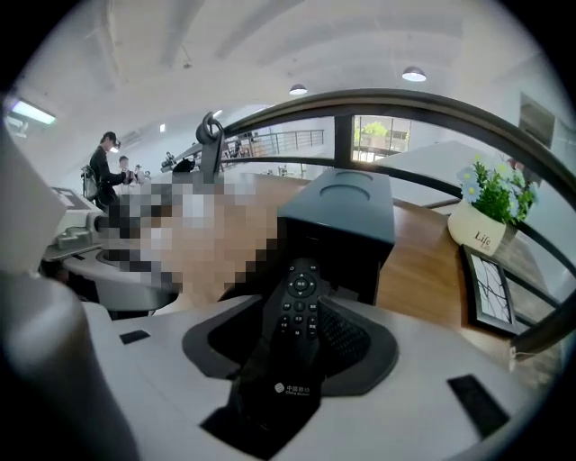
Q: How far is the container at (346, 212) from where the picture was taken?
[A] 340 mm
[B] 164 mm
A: [B] 164 mm
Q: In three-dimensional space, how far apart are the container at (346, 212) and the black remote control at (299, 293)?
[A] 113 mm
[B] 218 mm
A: [A] 113 mm
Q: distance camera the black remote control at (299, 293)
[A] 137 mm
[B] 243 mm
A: [A] 137 mm
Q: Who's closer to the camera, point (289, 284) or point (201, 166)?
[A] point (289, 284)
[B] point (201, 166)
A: [A] point (289, 284)
